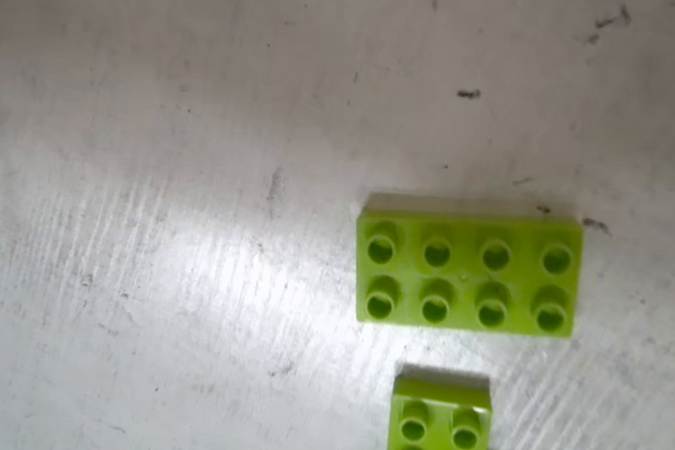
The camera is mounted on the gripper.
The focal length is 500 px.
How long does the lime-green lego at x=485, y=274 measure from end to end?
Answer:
64 mm
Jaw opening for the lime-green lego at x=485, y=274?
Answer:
32 mm
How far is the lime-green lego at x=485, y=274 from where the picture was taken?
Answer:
145 mm
